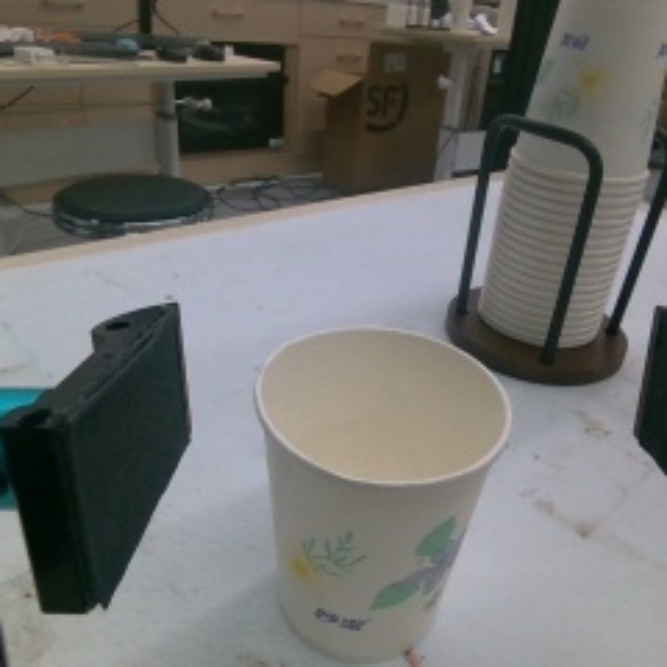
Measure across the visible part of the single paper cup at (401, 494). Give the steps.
Actual span ≈ 5.5 cm
Endpoints: (270, 494), (479, 494)
Span in the image = 479 − 270 = 209 px
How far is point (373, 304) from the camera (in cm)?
39.6
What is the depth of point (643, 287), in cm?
46.0
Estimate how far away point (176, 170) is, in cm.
194.8
